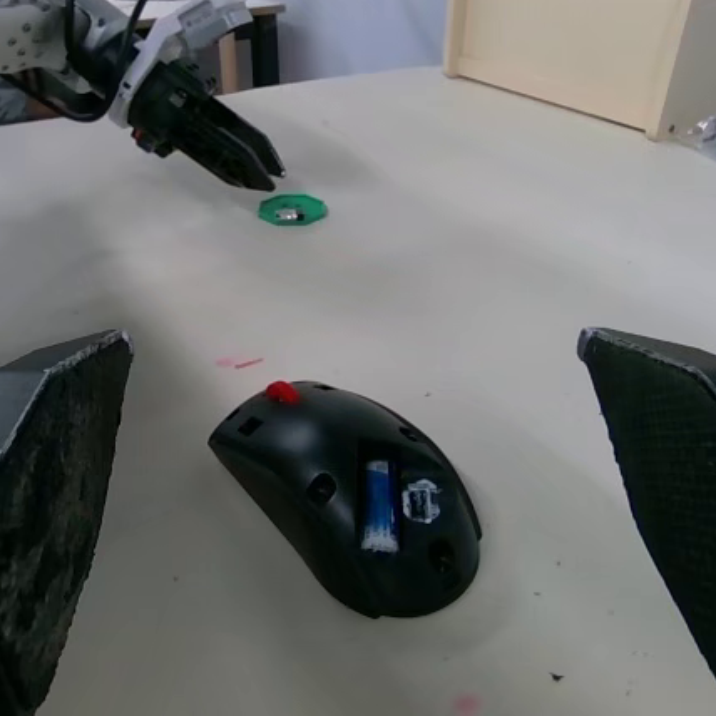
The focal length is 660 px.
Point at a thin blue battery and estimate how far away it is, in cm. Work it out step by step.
Position in the image: (378, 506)
Endpoints: (380, 460), (380, 551)
Size in pixels = 551 - 460 = 91 px
Physical size ≈ 3.0 cm
Depth = focal length · physical size / size in pixels = 660 · 3.0 / 91 = 21.8 cm
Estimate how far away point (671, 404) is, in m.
0.079
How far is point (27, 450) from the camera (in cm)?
6.6
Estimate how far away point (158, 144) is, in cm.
44.2
